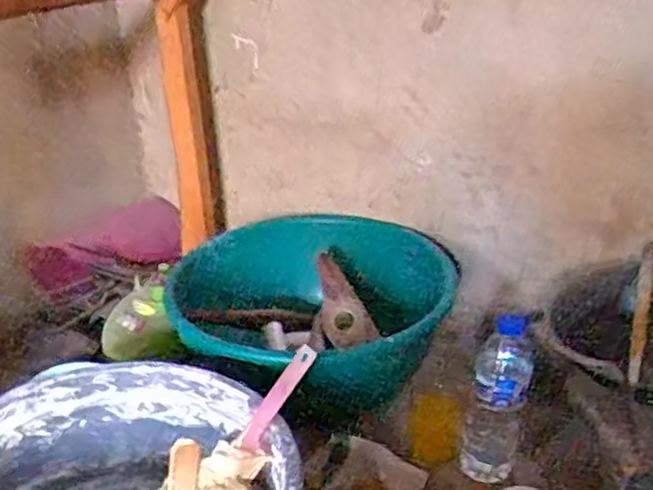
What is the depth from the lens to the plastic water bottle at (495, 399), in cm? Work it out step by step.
Edge pixels: (515, 313), (480, 483)
True size across the line of sight ≈ 21.7 cm
Size in pixels = √((515 - 480)² + (483 - 313)²) = 174 px
Focal length ≈ 720 px
Depth = focal length · true size / size in pixels = 720 · 21.7 / 174 = 89.8 cm
